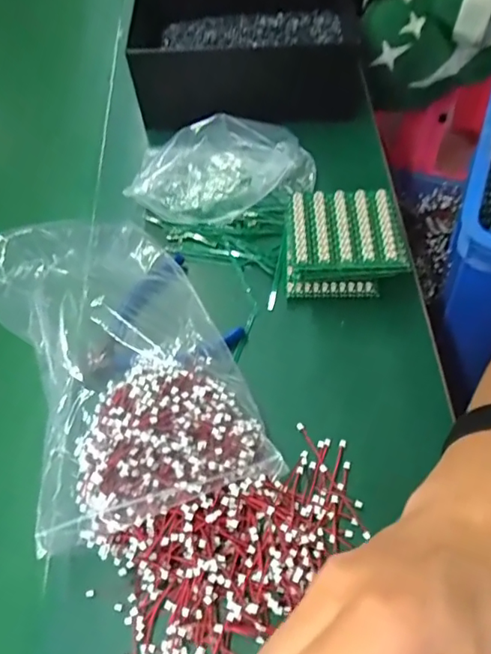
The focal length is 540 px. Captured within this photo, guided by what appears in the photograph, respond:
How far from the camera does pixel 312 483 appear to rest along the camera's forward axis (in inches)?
14.93

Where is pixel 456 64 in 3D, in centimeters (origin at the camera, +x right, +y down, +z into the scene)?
(41.2, -51.1, 105.5)

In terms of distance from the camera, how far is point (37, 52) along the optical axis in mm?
1164

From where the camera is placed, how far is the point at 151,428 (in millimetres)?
359

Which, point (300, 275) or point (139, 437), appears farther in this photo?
point (300, 275)

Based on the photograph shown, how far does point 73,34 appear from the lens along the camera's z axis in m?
1.115

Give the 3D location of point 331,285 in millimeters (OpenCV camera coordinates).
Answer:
(74, -36, 457)

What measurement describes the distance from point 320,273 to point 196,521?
218mm

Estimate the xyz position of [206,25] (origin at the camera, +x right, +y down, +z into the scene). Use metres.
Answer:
(-0.046, -0.360, 0.662)

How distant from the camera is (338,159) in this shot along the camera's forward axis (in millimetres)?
657

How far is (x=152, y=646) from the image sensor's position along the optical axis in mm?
327

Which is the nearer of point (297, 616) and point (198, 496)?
point (297, 616)

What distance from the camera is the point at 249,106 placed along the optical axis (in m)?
0.604

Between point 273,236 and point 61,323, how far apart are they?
221 mm

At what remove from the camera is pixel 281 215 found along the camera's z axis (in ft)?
1.693

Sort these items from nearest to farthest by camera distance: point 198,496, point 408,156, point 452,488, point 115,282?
point 452,488 < point 198,496 < point 115,282 < point 408,156

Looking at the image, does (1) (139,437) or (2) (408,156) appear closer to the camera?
(1) (139,437)

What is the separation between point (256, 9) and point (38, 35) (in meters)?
0.665

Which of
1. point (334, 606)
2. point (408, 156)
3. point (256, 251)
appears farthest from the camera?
point (408, 156)

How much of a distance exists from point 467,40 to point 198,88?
722 millimetres

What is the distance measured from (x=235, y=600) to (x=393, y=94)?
110.0 cm

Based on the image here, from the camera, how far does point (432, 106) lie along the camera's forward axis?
119.6 cm

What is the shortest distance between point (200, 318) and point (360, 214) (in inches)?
6.45
